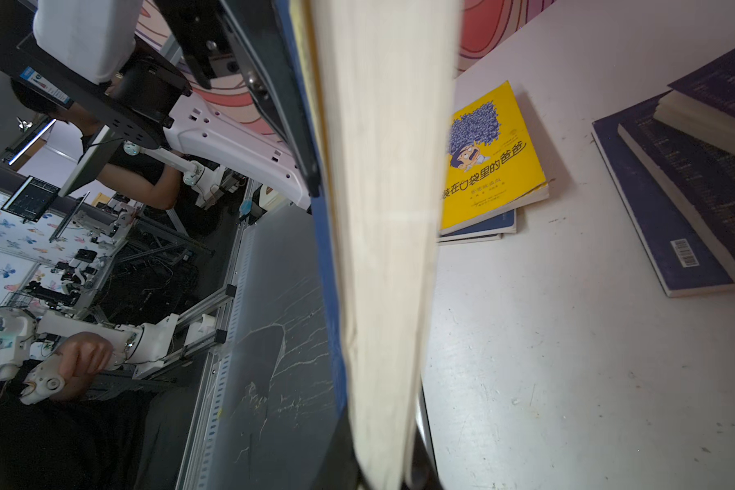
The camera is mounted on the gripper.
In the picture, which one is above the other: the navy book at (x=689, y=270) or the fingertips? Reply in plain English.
The navy book at (x=689, y=270) appears above the fingertips in the picture.
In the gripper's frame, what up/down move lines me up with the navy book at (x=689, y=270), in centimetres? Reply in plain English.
The gripper's vertical error to the navy book at (x=689, y=270), expressed in its own frame, is 3.7 cm down.
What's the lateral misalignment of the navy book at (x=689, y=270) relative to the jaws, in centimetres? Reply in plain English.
Seen from the wrist camera, the navy book at (x=689, y=270) is offset from the fingertips by 26.7 cm right.
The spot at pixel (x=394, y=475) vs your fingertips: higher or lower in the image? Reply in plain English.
The spot at pixel (x=394, y=475) is lower in the image.
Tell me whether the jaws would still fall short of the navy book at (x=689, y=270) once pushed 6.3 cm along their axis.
yes
